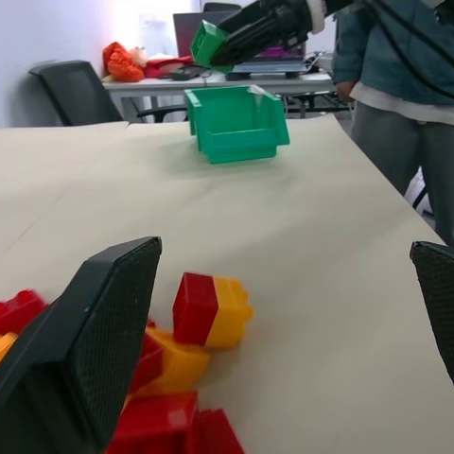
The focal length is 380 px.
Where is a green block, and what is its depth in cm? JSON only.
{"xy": [210, 37], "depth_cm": 33.1}
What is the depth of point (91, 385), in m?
0.061
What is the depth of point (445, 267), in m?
0.084
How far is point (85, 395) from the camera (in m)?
0.059
